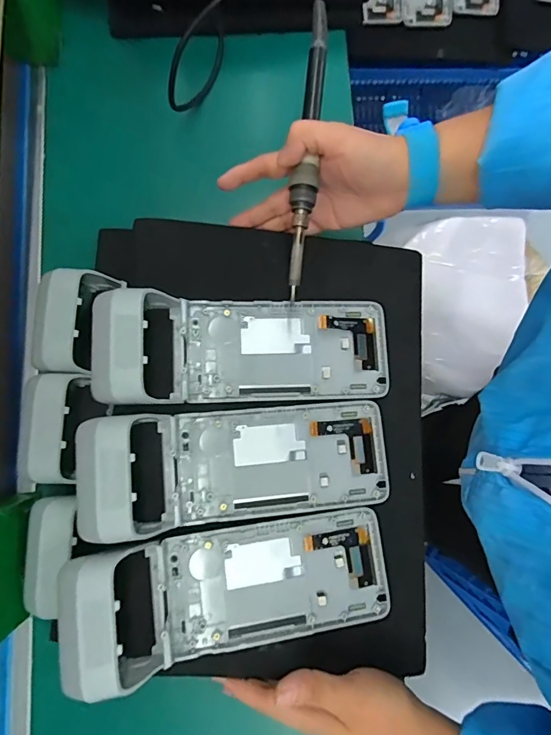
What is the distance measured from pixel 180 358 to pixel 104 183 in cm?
21.9

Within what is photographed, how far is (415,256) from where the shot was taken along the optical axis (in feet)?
1.251

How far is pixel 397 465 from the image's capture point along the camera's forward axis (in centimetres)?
35.2

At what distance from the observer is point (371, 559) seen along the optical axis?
1.078 feet

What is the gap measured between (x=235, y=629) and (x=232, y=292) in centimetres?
24.9

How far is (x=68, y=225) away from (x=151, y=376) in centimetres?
18.4

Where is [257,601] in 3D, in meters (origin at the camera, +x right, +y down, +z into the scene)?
(-0.013, 0.169, 0.311)

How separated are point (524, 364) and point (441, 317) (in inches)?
17.58

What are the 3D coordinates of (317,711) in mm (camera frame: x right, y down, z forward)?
(27, 218, 273)

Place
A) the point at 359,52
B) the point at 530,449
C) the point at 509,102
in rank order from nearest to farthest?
the point at 530,449, the point at 509,102, the point at 359,52

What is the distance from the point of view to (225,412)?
0.329 meters

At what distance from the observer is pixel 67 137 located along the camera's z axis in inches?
16.53

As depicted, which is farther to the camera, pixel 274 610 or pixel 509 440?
pixel 274 610

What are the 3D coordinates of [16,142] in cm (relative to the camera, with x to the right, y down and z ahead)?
(-25.4, -22.0, 42.2)

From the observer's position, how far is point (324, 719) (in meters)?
0.272

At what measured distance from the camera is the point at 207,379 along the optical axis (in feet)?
1.097

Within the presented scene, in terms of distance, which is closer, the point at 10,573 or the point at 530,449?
the point at 530,449

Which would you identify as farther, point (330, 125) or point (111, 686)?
point (330, 125)

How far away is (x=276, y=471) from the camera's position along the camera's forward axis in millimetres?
331

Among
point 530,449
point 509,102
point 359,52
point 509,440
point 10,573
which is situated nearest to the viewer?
point 530,449

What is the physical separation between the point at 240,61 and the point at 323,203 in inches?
8.67

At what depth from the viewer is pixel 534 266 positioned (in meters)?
0.718

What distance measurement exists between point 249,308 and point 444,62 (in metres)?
0.686
